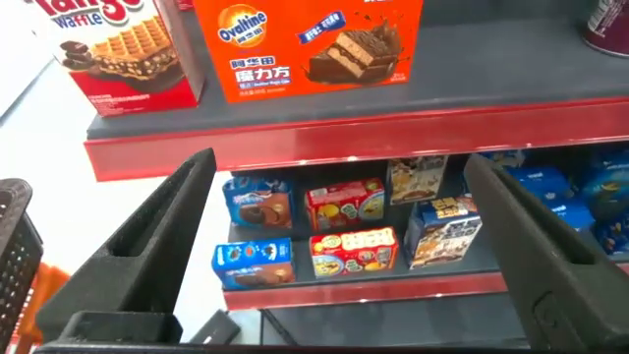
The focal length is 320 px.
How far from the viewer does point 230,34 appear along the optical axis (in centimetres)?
25.3

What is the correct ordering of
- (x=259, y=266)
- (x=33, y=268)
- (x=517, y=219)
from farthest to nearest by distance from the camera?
(x=259, y=266) > (x=33, y=268) > (x=517, y=219)

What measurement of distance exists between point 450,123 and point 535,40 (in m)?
0.165

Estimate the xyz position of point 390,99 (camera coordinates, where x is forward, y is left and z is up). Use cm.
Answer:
(29.7, -6.8, 7.3)

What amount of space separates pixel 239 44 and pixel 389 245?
447 mm

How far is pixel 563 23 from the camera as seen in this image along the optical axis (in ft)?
1.205

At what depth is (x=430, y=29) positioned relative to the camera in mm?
376

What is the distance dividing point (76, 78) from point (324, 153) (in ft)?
0.743

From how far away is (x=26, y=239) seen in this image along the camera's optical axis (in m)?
0.334

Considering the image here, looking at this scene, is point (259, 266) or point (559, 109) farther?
point (259, 266)

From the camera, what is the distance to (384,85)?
1.017 feet

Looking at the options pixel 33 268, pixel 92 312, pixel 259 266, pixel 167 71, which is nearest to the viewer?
pixel 92 312

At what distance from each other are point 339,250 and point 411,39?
1.344ft

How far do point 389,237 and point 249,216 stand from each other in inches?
11.98

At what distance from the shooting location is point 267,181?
68.2 centimetres

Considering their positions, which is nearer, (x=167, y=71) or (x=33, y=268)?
(x=167, y=71)

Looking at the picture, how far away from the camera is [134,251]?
8.3 centimetres

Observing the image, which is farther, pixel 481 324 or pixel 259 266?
pixel 481 324

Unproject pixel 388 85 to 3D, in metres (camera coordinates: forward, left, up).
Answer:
(0.310, -0.070, 0.091)

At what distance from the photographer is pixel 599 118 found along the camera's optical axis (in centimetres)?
29.5

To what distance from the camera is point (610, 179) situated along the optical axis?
2.091ft

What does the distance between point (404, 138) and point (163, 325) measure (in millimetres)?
261

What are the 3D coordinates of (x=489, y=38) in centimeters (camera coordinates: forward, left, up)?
(35.5, -19.1, 15.5)
